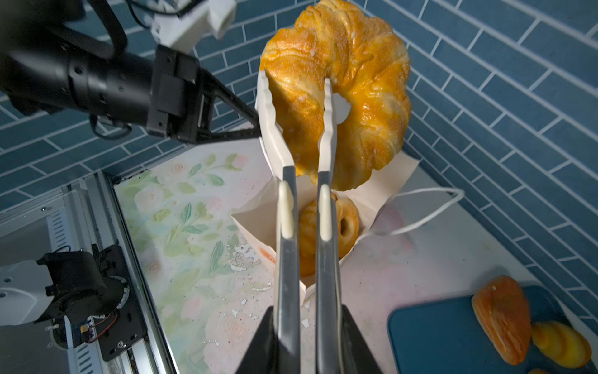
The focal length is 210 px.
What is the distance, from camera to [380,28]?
0.158 metres

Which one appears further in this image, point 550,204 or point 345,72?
point 550,204

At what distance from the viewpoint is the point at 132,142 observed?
0.544 meters

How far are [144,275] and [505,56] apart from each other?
2.647ft

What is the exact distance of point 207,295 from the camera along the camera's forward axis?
0.437m

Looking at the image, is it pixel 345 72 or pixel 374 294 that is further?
pixel 374 294

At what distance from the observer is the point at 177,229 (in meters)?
0.494

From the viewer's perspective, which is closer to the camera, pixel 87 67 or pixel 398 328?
pixel 87 67

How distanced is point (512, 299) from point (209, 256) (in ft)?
2.080

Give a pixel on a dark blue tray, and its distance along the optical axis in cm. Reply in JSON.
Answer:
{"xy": [436, 337], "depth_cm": 42.0}

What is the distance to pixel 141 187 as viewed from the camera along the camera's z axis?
53.7 centimetres

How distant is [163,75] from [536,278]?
0.771 metres

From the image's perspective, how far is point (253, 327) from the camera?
417 millimetres

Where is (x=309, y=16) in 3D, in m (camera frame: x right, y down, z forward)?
(0.003, -0.120, 0.151)

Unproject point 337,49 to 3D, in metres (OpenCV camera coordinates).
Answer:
(0.024, -0.097, 0.149)

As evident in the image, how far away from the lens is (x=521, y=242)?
1.633 feet

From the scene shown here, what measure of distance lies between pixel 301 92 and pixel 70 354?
60.3 centimetres

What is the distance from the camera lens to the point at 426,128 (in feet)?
1.851
